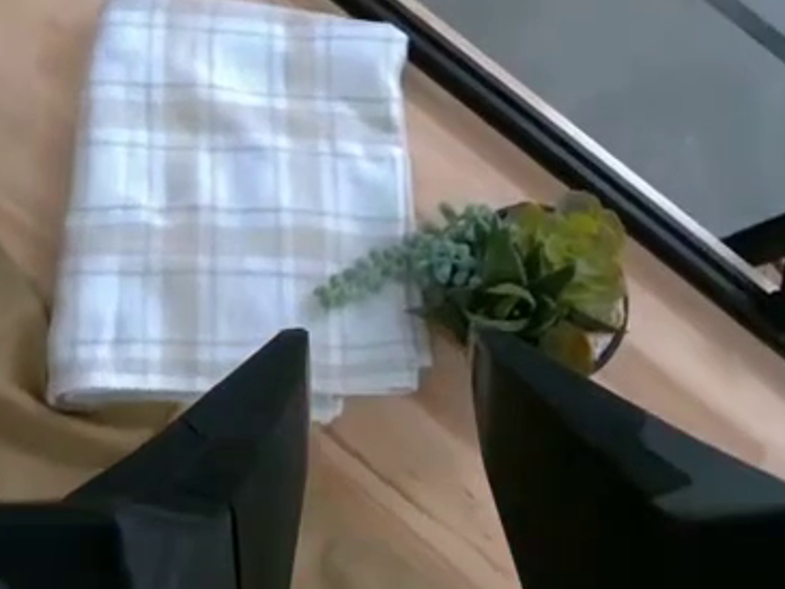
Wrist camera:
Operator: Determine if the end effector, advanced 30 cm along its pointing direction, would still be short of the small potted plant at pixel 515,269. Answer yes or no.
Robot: no
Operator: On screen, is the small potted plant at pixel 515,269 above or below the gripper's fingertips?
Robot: In the photo, the small potted plant at pixel 515,269 is above the gripper's fingertips.
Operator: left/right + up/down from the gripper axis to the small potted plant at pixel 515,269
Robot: Aligning the claw with the small potted plant at pixel 515,269 in the gripper frame takes 8.1 cm to the right and 8.3 cm down.
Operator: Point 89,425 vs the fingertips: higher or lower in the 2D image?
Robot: In the 2D image, point 89,425 appears lower than the fingertips.
